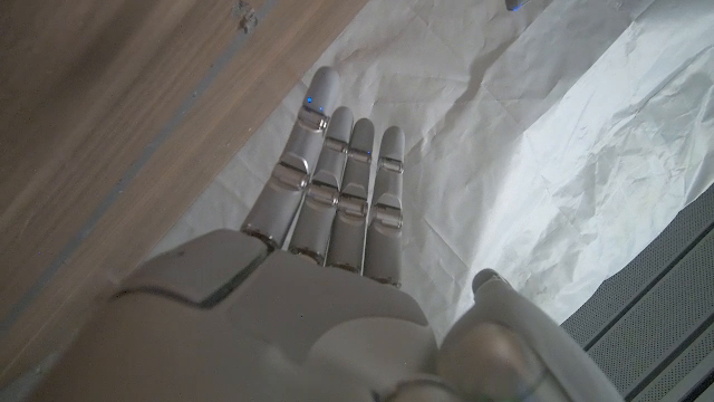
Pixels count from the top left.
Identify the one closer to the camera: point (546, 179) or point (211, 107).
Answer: point (211, 107)
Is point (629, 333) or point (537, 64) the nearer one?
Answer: point (537, 64)
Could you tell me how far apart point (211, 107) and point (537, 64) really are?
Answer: 52.9 centimetres
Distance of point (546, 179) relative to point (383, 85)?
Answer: 38.6 centimetres
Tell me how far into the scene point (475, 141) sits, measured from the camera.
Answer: 46.7 centimetres
